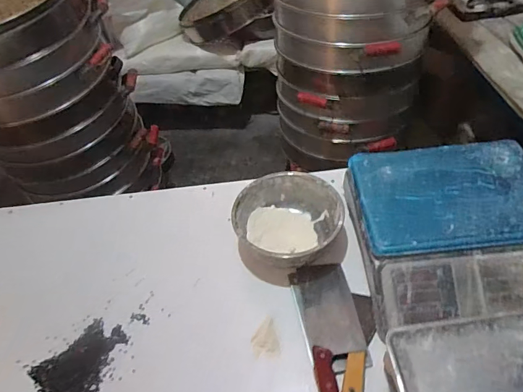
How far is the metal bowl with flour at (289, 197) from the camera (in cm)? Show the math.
Edges: (231, 220), (345, 220)
Physical size ≈ 21.9 cm
Size in the image = 345 - 231 = 114 px
Focal length ≈ 410 px
Distance = focal length * physical size / size in the image = 410 * 21.9 / 114 = 78.8 cm
